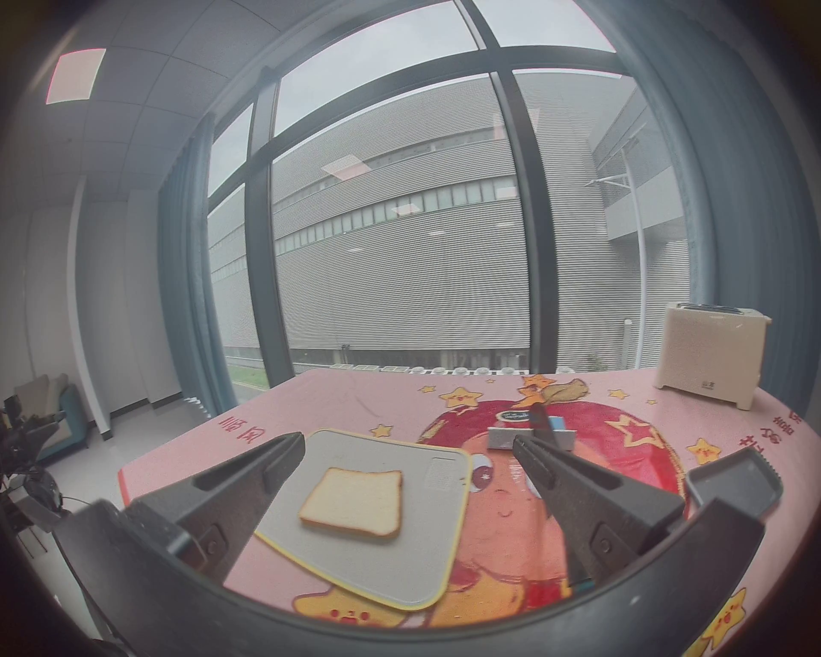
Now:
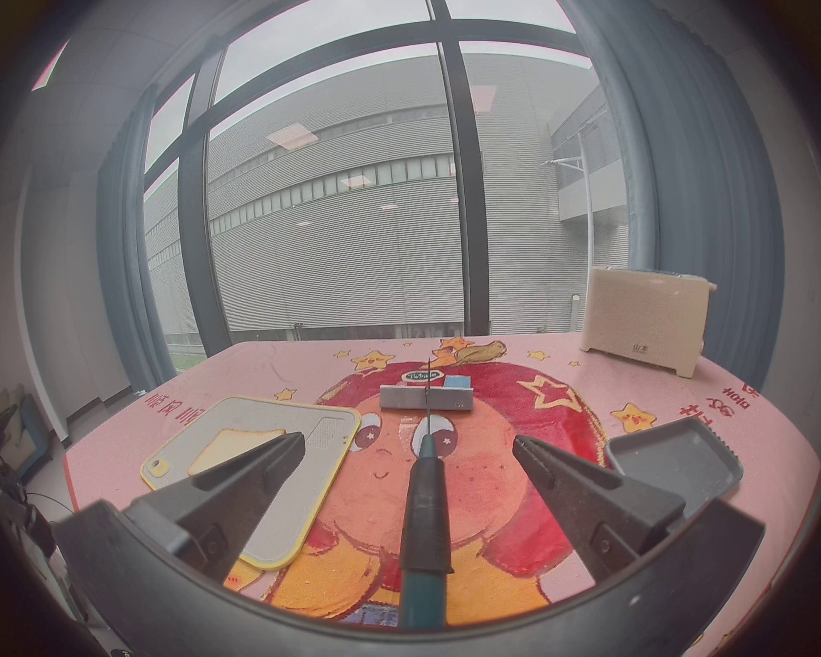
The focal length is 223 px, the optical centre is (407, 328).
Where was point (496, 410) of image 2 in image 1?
[593, 449]
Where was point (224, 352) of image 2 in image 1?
[298, 378]
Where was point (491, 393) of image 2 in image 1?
[584, 433]
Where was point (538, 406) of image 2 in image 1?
[627, 444]
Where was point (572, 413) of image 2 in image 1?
[656, 450]
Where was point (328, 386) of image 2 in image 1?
[426, 424]
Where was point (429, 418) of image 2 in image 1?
hidden
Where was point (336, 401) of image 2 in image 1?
[439, 441]
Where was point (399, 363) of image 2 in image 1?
[489, 401]
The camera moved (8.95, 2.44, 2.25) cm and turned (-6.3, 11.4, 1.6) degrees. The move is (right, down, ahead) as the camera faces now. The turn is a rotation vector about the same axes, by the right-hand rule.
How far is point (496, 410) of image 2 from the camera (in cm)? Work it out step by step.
Same point in image 1: (593, 449)
Lens distortion: too large to triangulate
Depth by eye ≈ 24.9 cm
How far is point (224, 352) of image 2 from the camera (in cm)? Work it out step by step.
Same point in image 1: (298, 378)
Lens distortion: too large to triangulate
Depth by eye ≈ 52.4 cm
